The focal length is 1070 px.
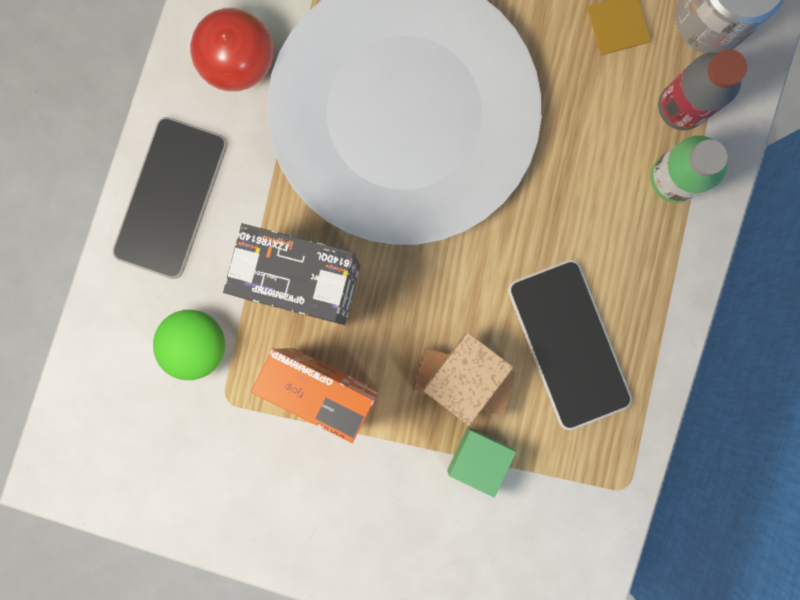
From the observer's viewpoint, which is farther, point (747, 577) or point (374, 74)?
point (747, 577)

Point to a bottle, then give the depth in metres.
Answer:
(702, 89), 0.926 metres

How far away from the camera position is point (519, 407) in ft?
3.383

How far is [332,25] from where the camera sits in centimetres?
103.1

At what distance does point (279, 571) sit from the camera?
102.5cm

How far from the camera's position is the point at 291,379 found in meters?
0.859

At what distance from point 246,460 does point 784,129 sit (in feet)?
3.836

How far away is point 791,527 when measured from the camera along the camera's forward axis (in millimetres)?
1199

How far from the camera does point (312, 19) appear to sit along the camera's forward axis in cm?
102.4

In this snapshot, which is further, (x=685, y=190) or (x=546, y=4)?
(x=546, y=4)

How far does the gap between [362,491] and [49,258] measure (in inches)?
37.43

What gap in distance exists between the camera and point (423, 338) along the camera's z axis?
1.034 metres

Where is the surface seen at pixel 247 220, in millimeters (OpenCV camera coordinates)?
(-148, -77, 1039)

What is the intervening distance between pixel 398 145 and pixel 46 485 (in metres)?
0.472

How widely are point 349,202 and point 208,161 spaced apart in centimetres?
14.3

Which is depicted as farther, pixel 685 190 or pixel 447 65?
pixel 447 65

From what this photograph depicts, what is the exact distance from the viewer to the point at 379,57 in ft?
3.415

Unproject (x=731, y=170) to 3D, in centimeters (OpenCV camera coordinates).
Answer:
(32.3, -12.6, 104.1)
